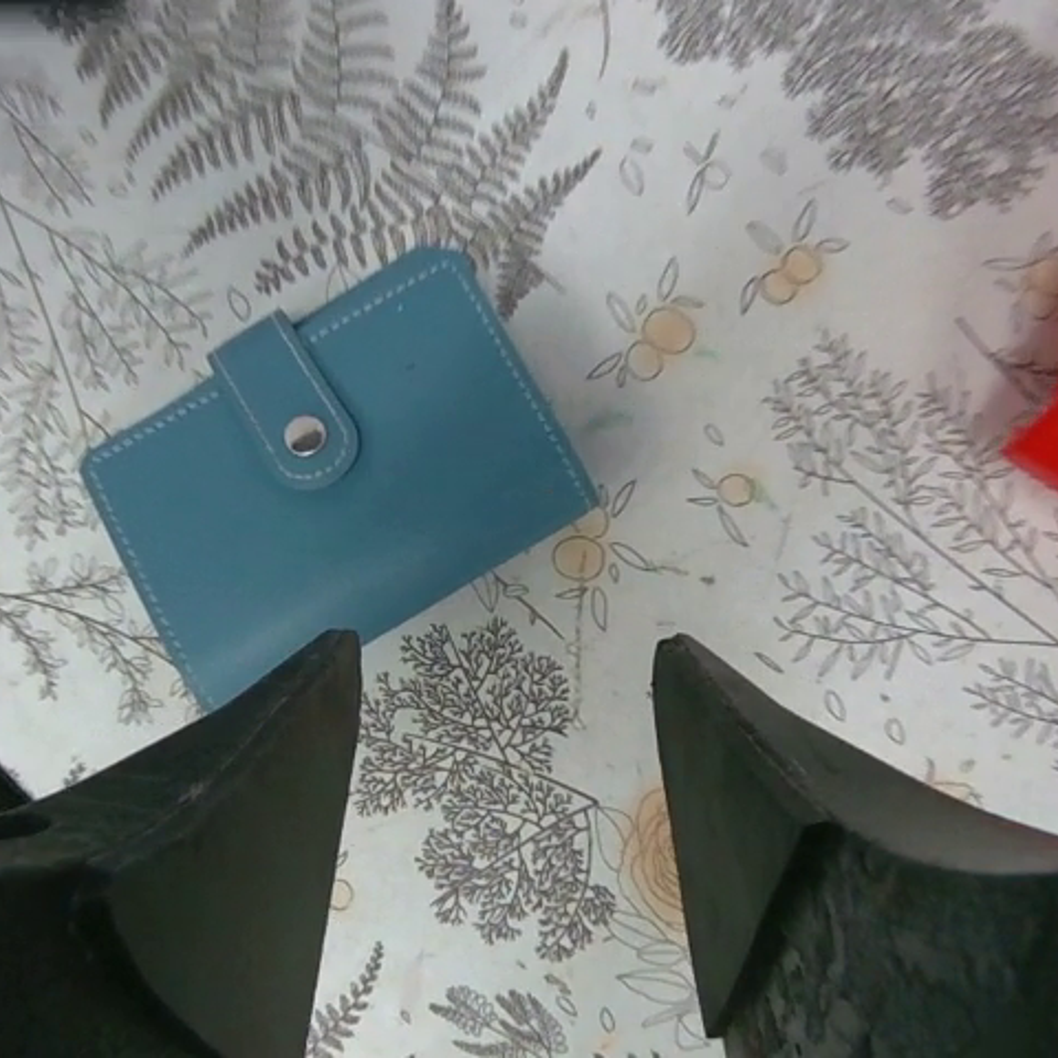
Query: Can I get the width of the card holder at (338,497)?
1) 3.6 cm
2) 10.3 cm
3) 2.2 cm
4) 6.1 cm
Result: 2)
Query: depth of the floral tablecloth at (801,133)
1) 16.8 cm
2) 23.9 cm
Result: 2)
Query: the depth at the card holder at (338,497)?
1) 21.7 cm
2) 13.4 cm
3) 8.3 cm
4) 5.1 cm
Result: 1)
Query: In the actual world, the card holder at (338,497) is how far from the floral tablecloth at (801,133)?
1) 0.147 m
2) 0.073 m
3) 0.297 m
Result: 1)
